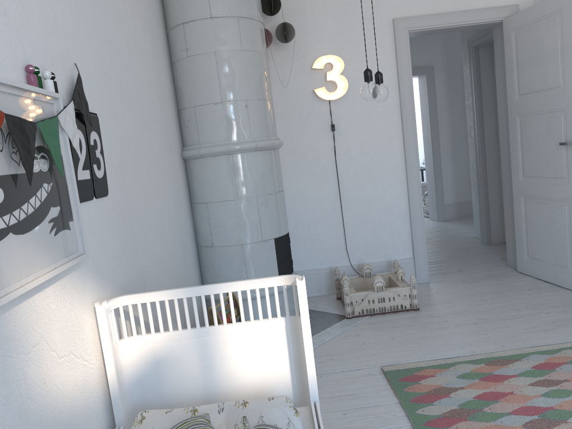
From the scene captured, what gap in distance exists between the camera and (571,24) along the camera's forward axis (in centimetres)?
324

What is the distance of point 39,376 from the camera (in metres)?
1.20

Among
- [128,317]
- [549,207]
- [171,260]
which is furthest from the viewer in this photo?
[549,207]

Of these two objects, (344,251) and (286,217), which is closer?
(286,217)

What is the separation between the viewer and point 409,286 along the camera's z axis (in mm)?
3592

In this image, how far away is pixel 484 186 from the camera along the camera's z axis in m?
5.25

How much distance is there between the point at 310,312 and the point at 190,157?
4.78 feet

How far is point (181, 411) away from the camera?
5.13 feet

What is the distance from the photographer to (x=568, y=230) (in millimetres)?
3526

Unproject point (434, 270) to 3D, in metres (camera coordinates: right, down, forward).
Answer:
(1.37, 0.48, 4.55)

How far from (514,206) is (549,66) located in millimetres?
1159

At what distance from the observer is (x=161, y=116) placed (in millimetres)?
2997

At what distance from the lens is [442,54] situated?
690 centimetres

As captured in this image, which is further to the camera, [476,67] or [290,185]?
[476,67]

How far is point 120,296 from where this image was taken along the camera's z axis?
1655 millimetres

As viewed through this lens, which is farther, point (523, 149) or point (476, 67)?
point (476, 67)

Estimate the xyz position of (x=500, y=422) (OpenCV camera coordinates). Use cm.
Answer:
(90, 85, 207)

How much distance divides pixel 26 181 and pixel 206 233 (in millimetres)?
2330

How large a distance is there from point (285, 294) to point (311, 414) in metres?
0.39

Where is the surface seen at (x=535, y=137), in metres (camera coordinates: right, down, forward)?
(1.88, -0.61, 3.73)

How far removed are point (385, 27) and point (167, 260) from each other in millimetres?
2597

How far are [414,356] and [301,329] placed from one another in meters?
1.38

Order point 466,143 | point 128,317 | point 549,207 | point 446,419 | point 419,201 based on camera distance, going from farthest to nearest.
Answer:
point 466,143
point 419,201
point 549,207
point 446,419
point 128,317
